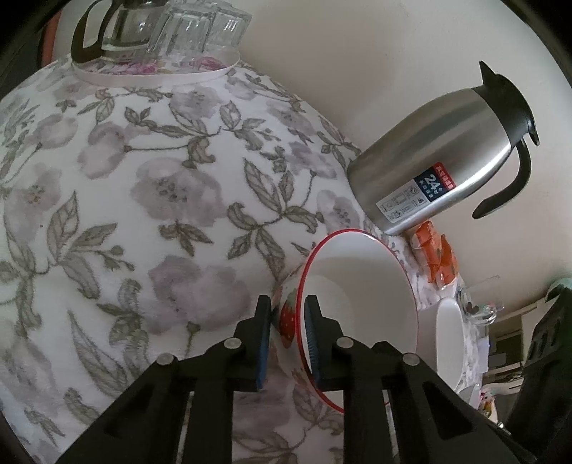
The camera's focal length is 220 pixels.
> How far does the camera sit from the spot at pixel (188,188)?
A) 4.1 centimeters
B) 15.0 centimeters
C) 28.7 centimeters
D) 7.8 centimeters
B)
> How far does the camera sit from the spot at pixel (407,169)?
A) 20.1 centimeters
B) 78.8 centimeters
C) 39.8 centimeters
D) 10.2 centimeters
A)
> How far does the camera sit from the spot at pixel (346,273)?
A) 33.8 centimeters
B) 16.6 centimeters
B)
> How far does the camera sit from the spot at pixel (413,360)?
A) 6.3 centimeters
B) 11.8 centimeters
A)
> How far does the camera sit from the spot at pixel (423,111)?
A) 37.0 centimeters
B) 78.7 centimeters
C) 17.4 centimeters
C)
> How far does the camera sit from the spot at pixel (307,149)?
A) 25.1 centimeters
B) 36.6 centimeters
A)
